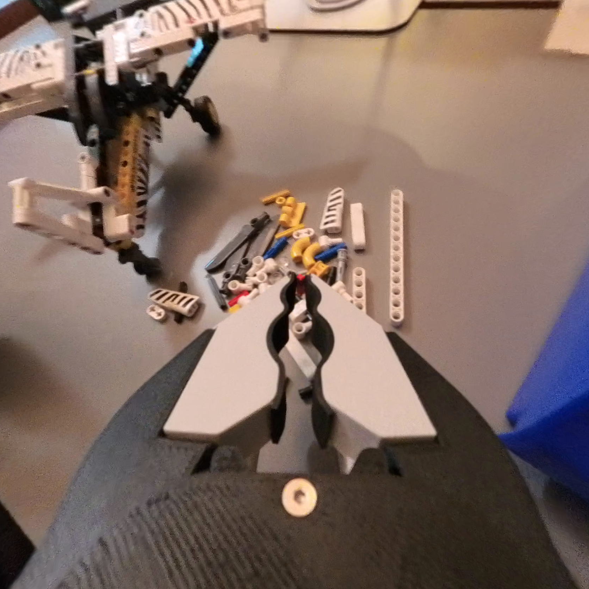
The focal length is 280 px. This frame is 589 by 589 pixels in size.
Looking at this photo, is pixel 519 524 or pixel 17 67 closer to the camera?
pixel 519 524

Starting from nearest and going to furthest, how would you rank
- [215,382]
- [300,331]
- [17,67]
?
[215,382] → [300,331] → [17,67]

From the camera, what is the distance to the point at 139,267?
0.700 ft

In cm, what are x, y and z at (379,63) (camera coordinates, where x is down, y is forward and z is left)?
(-24.3, 30.4, -9.0)

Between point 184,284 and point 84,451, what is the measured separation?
0.380ft

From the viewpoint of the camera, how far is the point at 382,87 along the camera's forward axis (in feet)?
0.926

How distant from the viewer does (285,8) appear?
1.324 feet

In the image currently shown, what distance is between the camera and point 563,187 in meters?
0.189

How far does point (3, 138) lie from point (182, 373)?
0.513m

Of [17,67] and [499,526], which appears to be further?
[17,67]

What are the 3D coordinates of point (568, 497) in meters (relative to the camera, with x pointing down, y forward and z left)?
(0.087, 0.116, -0.117)

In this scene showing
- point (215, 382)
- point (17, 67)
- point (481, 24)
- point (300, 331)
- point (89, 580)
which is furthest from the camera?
point (481, 24)

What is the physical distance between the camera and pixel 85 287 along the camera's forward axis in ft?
0.753

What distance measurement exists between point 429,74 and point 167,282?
311mm

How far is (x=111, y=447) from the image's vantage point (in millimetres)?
61

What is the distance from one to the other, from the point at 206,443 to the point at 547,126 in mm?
310

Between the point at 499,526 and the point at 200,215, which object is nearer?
the point at 499,526

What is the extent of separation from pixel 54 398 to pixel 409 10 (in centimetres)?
51.5

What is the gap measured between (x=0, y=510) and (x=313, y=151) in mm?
326

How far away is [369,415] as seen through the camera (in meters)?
0.067

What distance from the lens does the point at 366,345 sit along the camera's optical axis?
88mm

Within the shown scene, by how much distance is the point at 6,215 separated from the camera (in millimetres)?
300

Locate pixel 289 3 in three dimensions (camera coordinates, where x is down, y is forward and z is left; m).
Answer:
(-0.408, 0.410, 0.006)
